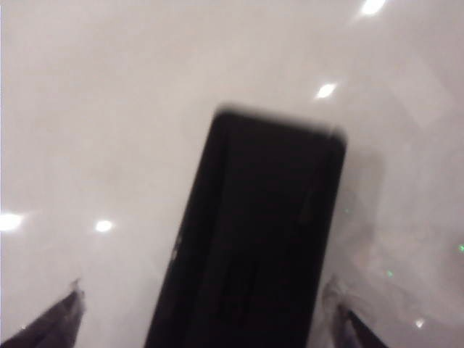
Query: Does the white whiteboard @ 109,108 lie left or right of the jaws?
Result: Left.
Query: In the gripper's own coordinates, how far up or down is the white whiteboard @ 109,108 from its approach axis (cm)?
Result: Up: 2.8 cm.
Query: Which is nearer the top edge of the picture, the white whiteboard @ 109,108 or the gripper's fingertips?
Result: The white whiteboard @ 109,108.
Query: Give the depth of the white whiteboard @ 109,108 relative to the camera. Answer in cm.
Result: 16.6 cm.
